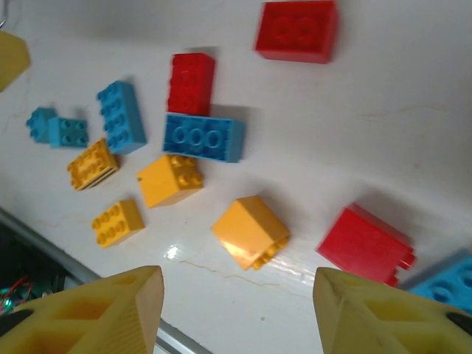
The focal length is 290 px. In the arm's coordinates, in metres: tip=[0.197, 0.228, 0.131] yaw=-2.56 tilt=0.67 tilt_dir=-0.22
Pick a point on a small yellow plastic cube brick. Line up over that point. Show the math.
Small yellow plastic cube brick: at (249, 230)
Spot straight below the gripper: (322, 225)
Error right in the picture ≈ -0.039 m
Error up in the picture ≈ -0.002 m
Picture right, in the arm's axes = (cos(yaw), sin(yaw)) = (cos(-2.56), sin(-2.56)) = (-0.836, -0.549)
Picture up, in the arm's axes = (-sin(yaw), cos(yaw)) = (0.549, -0.836)
Move = error right × picture right + error up × picture up = -0.039 × (-0.836, -0.549) + (-0.002) × (0.549, -0.836) = (0.032, 0.023) m
New position = tip + move = (0.197, 0.228) + (0.032, 0.023) = (0.229, 0.251) m
Length of the move = √(0.032² + 0.023²) = 0.039 m
Lined up before moving (within 0.02 m)? 0.039 ≥ 0.02, so no
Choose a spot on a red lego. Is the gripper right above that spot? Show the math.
Red lego: at (297, 29)
Spot straight below the gripper: (322, 225)
Error right in the picture ≈ -0.011 m
Error up in the picture ≈ 0.127 m
Picture right, in the arm's axes = (cos(yaw), sin(yaw)) = (cos(-2.56), sin(-2.56)) = (-0.836, -0.549)
Picture up, in the arm's axes = (-sin(yaw), cos(yaw)) = (0.549, -0.836)
Move = error right × picture right + error up × picture up = -0.011 × (-0.836, -0.549) + 0.127 × (0.549, -0.836) = (0.079, -0.100) m
New position = tip + move = (0.197, 0.228) + (0.079, -0.100) = (0.276, 0.128) m
Length of the move = √(0.079² + (-0.100)²) = 0.127 m
Lined up (within 0.02 m)? 0.127 ≥ 0.02, so no
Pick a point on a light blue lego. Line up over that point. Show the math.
Light blue lego: at (120, 110)
Spot straight below the gripper: (322, 225)
Error right in the picture ≈ -0.180 m
Error up in the picture ≈ 0.093 m
Picture right, in the arm's axes = (cos(yaw), sin(yaw)) = (cos(-2.56), sin(-2.56)) = (-0.836, -0.549)
Picture up, in the arm's axes = (-sin(yaw), cos(yaw)) = (0.549, -0.836)
Move = error right × picture right + error up × picture up = -0.180 × (-0.836, -0.549) + 0.093 × (0.549, -0.836) = (0.202, 0.021) m
New position = tip + move = (0.197, 0.228) + (0.202, 0.021) = (0.399, 0.249) m
Length of the move = √(0.202² + 0.021²) = 0.203 m
Lined up before moving (within 0.02 m)? 0.203 ≥ 0.02, so no
